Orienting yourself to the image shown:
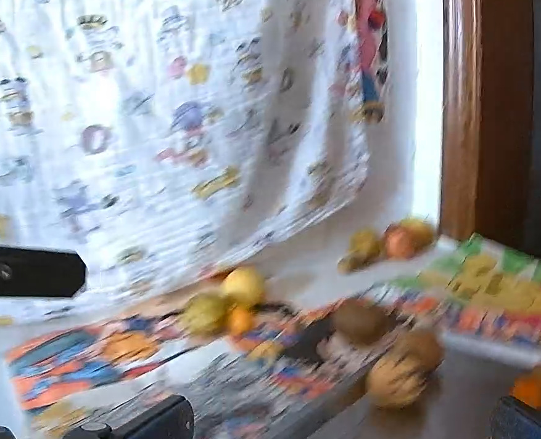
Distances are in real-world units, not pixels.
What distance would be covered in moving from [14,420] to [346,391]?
0.343m

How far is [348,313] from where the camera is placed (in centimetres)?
51.0

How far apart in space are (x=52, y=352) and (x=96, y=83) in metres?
0.320

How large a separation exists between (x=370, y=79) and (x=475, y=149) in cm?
22.2

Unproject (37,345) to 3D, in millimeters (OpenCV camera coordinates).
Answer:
(-300, 146, 517)

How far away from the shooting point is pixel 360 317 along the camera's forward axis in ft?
1.641

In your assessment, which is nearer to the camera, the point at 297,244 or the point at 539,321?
the point at 539,321

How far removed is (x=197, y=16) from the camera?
1.806 ft

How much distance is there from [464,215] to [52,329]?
0.699 meters

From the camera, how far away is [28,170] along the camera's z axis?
479 millimetres

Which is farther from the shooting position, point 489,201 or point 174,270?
point 489,201

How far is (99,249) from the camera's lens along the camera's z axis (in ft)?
1.750

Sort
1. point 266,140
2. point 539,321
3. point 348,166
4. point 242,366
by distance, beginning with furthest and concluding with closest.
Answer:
point 348,166 → point 266,140 → point 539,321 → point 242,366

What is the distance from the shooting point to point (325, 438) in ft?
1.161

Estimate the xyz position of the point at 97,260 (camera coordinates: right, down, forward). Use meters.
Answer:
(-0.212, 0.043, 0.534)

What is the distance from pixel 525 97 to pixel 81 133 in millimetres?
816

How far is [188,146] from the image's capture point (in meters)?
0.576

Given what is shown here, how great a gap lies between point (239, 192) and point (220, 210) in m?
0.036

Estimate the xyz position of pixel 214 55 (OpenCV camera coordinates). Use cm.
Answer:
(-7.6, -21.2, 56.9)

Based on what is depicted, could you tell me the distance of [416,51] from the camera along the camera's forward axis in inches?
31.73

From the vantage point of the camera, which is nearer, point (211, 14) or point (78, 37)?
point (78, 37)

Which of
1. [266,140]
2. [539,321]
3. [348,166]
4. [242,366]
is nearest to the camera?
[242,366]

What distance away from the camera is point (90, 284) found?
0.534m
